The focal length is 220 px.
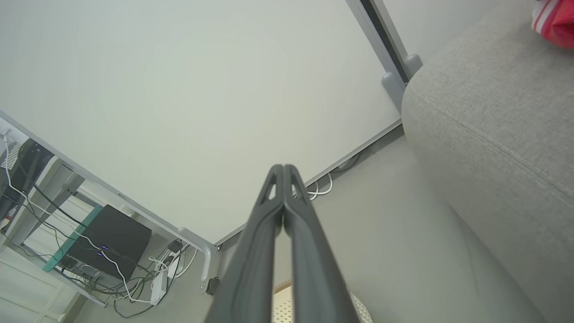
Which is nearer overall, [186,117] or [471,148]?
[471,148]

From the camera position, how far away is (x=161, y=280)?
3.919 ft

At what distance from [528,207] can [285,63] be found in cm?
56.5

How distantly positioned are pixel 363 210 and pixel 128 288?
1.74 meters

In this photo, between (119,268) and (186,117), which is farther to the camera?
(119,268)

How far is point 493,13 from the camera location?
1.018 ft

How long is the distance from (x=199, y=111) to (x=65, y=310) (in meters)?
2.67

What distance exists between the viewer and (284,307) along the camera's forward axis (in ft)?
1.69

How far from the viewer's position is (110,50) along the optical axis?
0.56 m

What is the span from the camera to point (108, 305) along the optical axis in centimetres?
153.6

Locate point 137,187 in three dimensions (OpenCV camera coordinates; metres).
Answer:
(-0.546, 0.102, 0.795)

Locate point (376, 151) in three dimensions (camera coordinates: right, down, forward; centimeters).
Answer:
(33.1, -3.0, 79.9)

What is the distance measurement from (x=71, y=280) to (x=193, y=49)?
1753mm

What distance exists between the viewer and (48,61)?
0.56 meters

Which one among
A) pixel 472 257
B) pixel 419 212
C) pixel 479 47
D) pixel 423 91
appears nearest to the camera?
pixel 479 47

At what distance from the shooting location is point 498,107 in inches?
8.36

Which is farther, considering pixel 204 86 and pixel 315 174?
pixel 315 174

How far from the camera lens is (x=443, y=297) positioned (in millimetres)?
414

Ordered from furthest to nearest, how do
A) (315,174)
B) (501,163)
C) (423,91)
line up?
(315,174), (423,91), (501,163)

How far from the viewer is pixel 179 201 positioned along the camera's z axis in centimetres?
83.9

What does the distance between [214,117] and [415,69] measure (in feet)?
2.01

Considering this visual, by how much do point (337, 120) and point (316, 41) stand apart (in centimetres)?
23.9

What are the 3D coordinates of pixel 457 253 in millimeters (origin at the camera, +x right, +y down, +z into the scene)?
(361, 196, 446)
